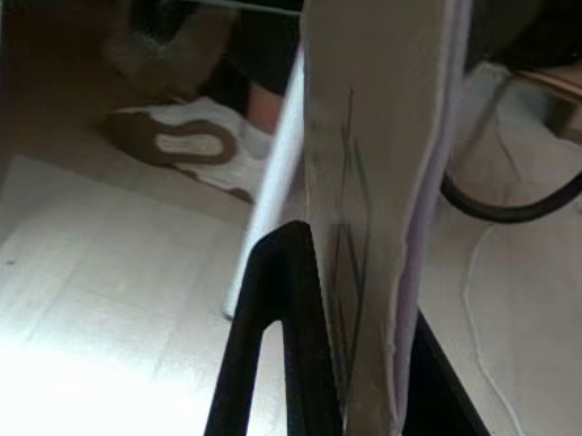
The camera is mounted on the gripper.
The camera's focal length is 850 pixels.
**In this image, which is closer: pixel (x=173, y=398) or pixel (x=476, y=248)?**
pixel (x=173, y=398)

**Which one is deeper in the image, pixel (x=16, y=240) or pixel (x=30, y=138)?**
pixel (x=30, y=138)

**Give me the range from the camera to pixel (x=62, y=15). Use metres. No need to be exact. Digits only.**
2.0

